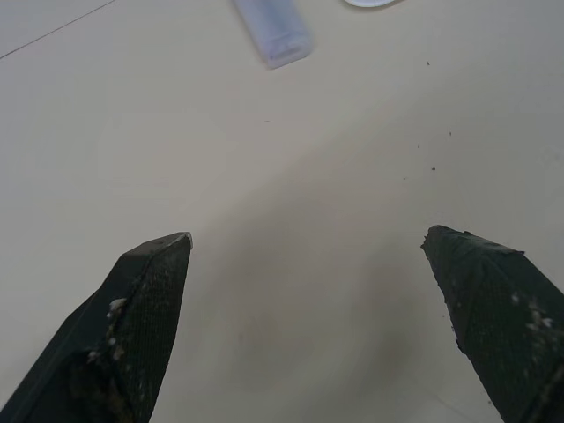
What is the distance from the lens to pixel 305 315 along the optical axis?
125 millimetres

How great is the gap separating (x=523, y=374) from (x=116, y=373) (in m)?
0.073

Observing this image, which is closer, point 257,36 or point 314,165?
point 314,165

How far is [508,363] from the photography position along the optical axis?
0.067 meters

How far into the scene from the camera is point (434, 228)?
10.0 cm

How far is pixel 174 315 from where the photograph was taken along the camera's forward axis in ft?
0.279

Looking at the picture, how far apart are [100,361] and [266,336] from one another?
70mm

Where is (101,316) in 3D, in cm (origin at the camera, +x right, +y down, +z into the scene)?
(-3.2, 1.8, 6.1)

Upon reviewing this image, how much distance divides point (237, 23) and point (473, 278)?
0.182 metres

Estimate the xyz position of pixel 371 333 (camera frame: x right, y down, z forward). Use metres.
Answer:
(0.030, 0.040, 0.116)

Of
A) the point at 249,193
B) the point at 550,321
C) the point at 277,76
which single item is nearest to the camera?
the point at 550,321

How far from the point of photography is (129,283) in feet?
0.221

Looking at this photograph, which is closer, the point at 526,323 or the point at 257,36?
the point at 526,323

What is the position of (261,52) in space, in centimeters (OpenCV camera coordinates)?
(-1.1, -8.6, 18.4)

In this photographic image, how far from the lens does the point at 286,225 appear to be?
0.146m

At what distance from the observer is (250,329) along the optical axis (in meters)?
0.121

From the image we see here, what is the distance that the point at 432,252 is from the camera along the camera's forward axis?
0.099 metres

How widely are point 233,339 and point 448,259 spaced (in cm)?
7.2

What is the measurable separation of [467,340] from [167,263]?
0.073 m

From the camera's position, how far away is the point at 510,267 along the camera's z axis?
0.070 meters

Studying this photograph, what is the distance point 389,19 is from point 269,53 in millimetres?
67

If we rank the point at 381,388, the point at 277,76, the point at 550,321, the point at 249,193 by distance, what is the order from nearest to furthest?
1. the point at 550,321
2. the point at 381,388
3. the point at 249,193
4. the point at 277,76

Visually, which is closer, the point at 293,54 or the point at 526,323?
the point at 526,323
